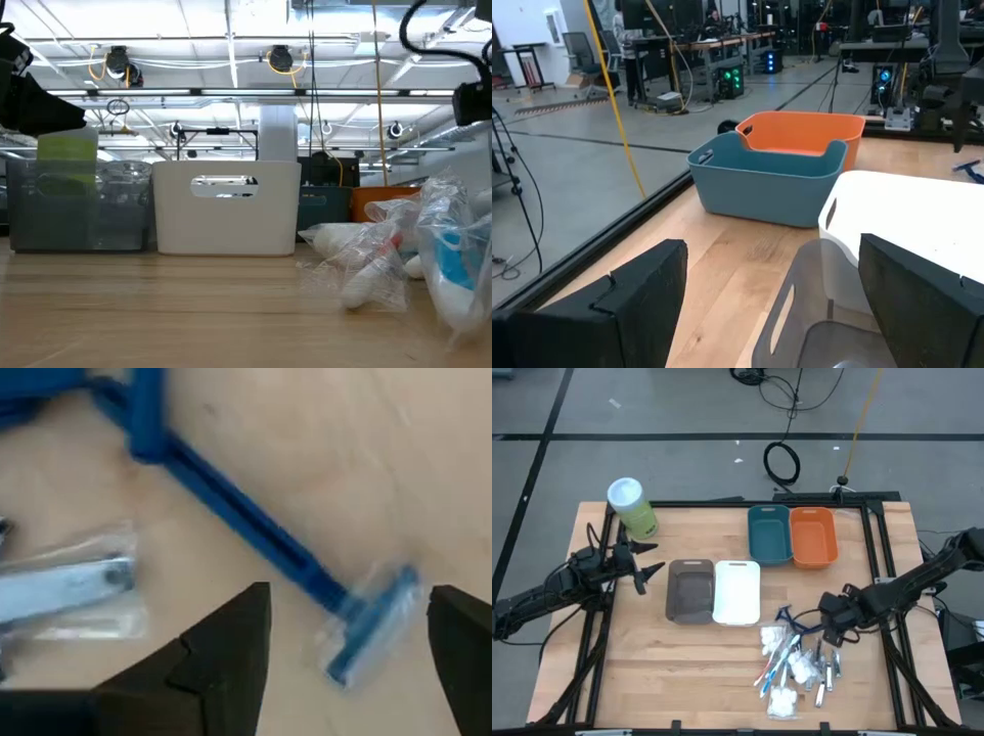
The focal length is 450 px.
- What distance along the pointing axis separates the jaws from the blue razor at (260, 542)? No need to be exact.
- Approximately 3 centimetres.
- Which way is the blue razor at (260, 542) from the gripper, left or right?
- Left.
